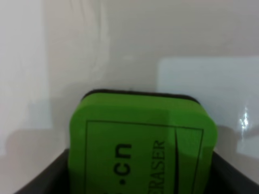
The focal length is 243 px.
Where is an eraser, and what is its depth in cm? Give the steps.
Pixel: (141, 137)
Endpoints: (70, 141), (215, 141)
Apparent span = 215 - 70 = 145 px
Actual span ≈ 5.6 cm
Distance from the camera = focal length · actual span / apparent span = 243 · 5.6 / 145 = 9.4 cm
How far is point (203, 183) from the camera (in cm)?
10.1
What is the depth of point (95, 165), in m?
0.098
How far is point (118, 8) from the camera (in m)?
0.100
